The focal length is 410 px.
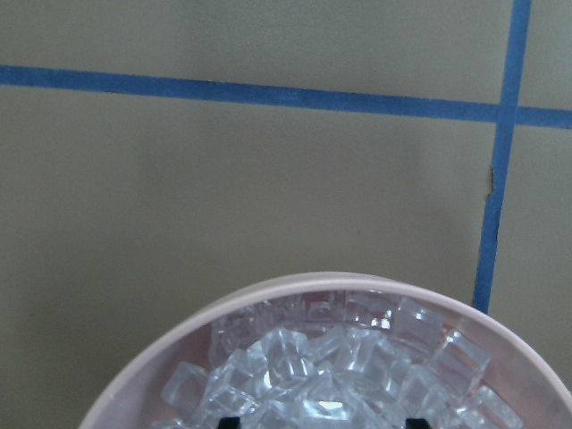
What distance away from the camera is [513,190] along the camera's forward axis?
234 mm

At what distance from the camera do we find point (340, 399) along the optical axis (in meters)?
0.179

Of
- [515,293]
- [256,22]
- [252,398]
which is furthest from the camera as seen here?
[515,293]

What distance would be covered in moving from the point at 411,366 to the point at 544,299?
11.6 cm

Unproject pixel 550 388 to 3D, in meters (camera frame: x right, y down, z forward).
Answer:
(0.095, 0.063, 0.148)

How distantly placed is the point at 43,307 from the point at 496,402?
0.238 m

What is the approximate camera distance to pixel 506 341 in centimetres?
14.5

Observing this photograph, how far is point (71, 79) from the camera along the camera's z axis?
8.50 inches

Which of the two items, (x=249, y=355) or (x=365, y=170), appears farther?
(x=365, y=170)

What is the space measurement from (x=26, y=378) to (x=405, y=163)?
248 millimetres

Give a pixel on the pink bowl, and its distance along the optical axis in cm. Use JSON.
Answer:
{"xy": [269, 291], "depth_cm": 13.5}

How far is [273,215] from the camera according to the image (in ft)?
0.755

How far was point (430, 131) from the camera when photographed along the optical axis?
0.227m

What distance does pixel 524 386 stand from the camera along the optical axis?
0.545 ft

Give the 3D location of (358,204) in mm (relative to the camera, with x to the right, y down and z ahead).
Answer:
(40, -5, 231)

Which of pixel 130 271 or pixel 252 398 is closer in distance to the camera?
pixel 252 398

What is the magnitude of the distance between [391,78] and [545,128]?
9.2 centimetres

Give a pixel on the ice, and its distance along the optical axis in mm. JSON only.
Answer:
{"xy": [332, 357], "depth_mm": 184}

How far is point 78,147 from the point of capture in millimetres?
221
